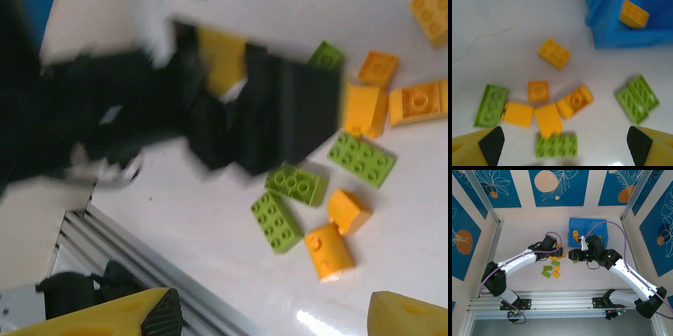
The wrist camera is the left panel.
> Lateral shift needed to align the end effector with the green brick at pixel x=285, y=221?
right by 1.4 cm
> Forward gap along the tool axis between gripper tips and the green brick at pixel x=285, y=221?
24.0 cm
